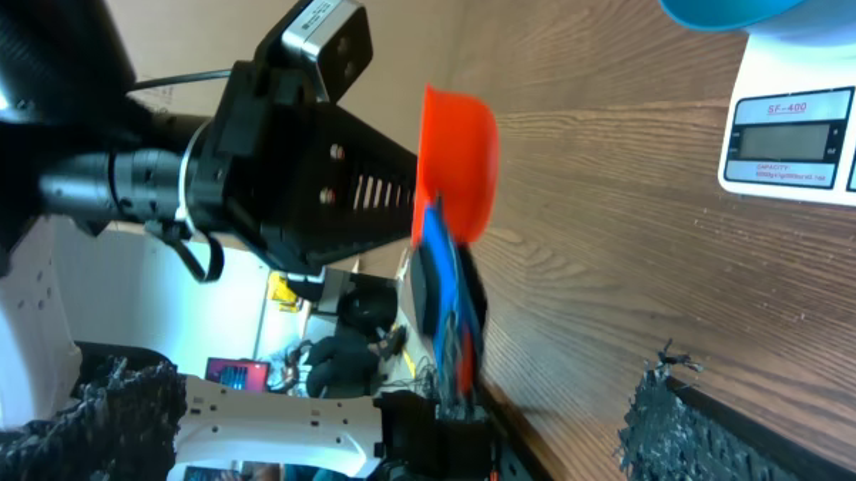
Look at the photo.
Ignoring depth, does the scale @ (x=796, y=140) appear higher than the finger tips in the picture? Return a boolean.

True.

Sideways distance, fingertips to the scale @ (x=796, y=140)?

Estimate: 22.7 centimetres to the right.

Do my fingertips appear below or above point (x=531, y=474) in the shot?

The fingertips appear above point (x=531, y=474) in the shot.

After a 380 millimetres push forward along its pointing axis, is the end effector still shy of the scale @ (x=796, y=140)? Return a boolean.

false

